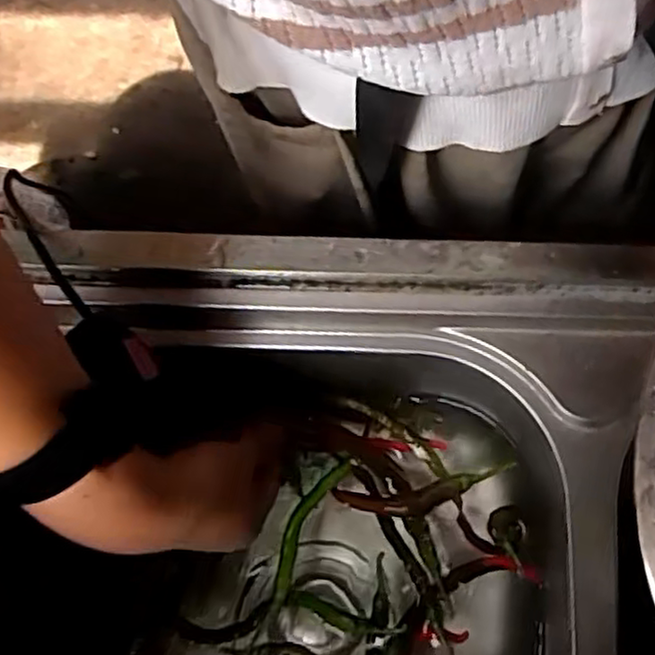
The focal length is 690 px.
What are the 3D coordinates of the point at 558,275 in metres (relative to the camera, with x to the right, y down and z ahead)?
(0.132, -0.029, 0.372)

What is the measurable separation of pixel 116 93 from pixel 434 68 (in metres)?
1.296

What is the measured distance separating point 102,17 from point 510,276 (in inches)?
54.85

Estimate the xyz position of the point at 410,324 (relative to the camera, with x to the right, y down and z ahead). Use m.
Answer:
(0.052, -0.002, 0.413)

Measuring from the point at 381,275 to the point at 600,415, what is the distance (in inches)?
5.88

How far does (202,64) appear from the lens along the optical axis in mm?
505

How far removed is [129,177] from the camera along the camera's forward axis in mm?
1406

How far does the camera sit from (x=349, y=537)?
1.697 feet

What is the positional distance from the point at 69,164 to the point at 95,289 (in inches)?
42.22

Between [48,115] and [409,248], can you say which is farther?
[48,115]

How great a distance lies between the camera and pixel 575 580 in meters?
0.356

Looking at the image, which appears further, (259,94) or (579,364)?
(259,94)

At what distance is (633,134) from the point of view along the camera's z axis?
441mm

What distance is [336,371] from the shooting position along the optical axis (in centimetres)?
48.2

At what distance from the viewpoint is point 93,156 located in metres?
1.416

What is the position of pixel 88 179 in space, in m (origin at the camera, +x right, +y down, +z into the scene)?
(-0.419, -0.273, 1.401)

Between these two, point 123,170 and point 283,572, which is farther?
point 123,170

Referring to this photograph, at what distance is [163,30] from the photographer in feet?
4.875

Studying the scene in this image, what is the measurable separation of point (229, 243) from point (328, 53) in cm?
14.9

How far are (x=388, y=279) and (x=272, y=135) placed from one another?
0.127 m

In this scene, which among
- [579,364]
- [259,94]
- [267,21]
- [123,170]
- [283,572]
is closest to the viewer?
[267,21]

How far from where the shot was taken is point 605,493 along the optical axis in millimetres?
366

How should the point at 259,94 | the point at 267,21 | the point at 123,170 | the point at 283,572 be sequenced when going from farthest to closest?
the point at 123,170
the point at 283,572
the point at 259,94
the point at 267,21
